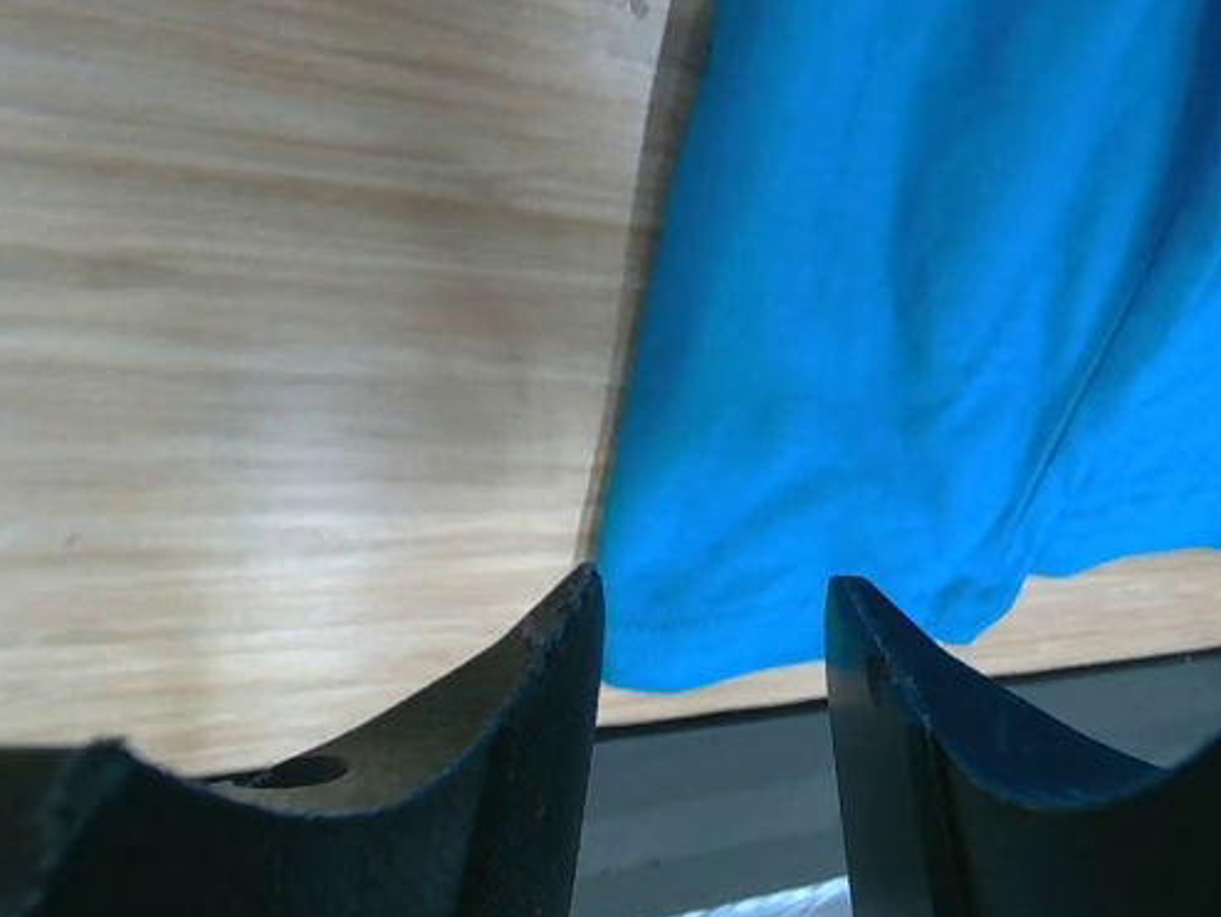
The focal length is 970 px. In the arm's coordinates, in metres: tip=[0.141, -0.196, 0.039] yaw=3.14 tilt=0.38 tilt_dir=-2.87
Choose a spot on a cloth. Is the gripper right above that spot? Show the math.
Cloth: pixel (1093, 191)
Going straight down, the gripper lands at: (665, 481)
Offset right in the picture ≈ 0.073 m
Offset up in the picture ≈ 0.042 m
Picture right, in the arm's axes = (cos(yaw), sin(yaw)) = (cos(3.14), sin(3.14)) = (-1.000, 0.002)
Picture up, in the arm's axes = (-sin(yaw), cos(yaw)) = (-0.002, -1.000)
Move = offset right × picture right + offset up × picture up = 0.073 × (-1.000, 0.002) + 0.042 × (-0.002, -1.000) = (-0.073, -0.042) m
Target = tip + move = (0.141, -0.196) + (-0.073, -0.042) = (0.068, -0.238) m
Distance to move = √((-0.073)² + (-0.042)²) = 0.084 m
Lined up (within 0.02 m)? 0.084 ≥ 0.02, so no
